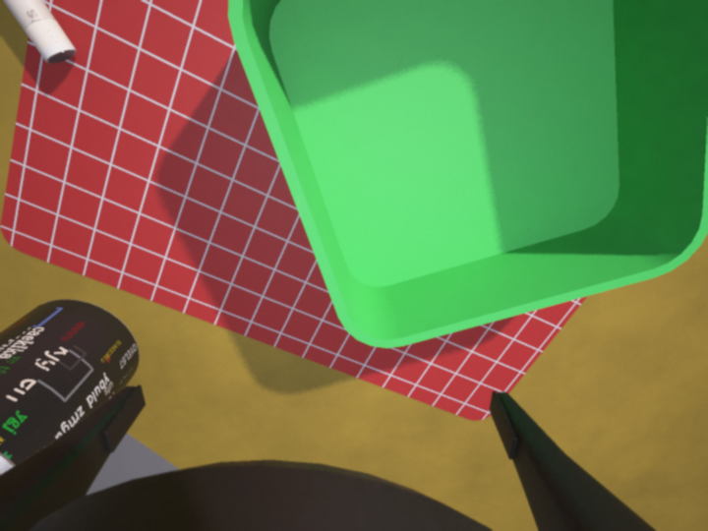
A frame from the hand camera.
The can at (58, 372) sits 0.204 m from the camera.
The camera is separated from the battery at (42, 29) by 0.183 m.
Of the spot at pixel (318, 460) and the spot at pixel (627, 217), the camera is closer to the spot at pixel (627, 217).
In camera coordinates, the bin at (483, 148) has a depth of 0.220 m.
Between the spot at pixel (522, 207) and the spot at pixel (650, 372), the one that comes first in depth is the spot at pixel (522, 207).
